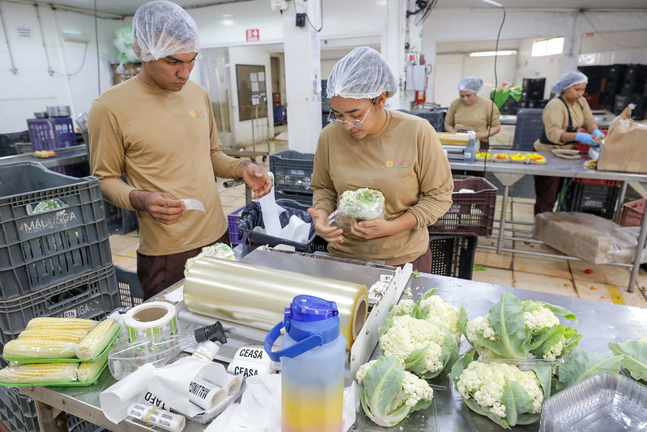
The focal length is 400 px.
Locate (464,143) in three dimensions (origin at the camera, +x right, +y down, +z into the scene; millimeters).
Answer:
(1528, -781, 4316)

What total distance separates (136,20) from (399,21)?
5.79 metres

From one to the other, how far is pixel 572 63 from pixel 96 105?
998 centimetres

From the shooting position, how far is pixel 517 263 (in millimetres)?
4234

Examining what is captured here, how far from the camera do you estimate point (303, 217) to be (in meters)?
2.73

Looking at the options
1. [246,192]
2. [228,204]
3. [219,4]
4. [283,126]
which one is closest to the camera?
[246,192]

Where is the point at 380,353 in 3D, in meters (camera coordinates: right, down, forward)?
(0.17, 0.41, 1.18)

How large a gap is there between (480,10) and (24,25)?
935 cm

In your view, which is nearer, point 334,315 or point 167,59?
point 334,315

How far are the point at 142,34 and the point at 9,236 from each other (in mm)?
1004

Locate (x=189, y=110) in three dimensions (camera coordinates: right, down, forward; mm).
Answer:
(-686, -541, 2045)

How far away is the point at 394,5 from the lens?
21.6 feet

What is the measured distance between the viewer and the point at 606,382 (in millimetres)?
935

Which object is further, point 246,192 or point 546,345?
point 246,192

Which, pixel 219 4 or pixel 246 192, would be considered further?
pixel 219 4

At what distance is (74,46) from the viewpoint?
869 centimetres

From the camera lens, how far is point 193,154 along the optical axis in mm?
2027

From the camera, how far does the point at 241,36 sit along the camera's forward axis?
8148 millimetres

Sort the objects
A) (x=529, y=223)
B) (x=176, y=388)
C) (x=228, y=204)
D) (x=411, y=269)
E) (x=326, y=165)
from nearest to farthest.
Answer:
(x=176, y=388) → (x=411, y=269) → (x=326, y=165) → (x=529, y=223) → (x=228, y=204)

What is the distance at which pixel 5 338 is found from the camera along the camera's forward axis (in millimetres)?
1479

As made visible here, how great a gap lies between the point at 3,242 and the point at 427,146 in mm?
1708

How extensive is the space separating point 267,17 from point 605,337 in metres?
8.00

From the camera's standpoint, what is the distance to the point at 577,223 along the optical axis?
3986 mm
